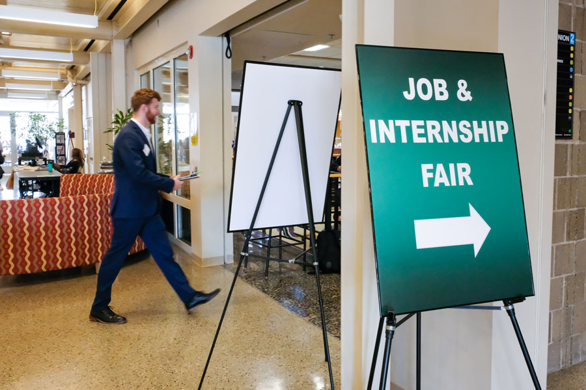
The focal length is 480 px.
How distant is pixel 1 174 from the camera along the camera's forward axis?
9.32 m

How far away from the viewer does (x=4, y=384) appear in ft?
8.29

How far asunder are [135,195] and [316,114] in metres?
1.44

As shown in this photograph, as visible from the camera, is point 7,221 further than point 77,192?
No

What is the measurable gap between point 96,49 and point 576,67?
8854 mm

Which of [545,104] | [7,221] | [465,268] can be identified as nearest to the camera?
[465,268]

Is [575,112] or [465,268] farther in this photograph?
[575,112]

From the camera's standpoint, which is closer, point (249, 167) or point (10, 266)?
point (249, 167)

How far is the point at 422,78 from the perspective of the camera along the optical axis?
1629 mm

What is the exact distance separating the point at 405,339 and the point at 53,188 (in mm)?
7758

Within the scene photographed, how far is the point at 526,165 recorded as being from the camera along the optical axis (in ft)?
6.58

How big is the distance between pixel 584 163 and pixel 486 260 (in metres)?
1.37

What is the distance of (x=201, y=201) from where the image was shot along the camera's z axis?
5.02m

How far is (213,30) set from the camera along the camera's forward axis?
468 cm

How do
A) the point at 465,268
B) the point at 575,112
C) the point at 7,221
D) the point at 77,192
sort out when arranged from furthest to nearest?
the point at 77,192, the point at 7,221, the point at 575,112, the point at 465,268

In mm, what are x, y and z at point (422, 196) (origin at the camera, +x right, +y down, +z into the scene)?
(424, 5, 1577)

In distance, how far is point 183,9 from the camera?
529 cm

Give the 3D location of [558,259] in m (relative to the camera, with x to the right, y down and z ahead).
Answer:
(1.38, 0.34, 2.51)

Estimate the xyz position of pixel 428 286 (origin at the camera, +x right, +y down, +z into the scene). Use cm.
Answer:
(43, 29, 154)

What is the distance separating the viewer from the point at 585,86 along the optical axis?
2516 mm

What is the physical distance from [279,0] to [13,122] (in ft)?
58.4

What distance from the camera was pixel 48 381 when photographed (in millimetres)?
2566

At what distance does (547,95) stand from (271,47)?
486 centimetres
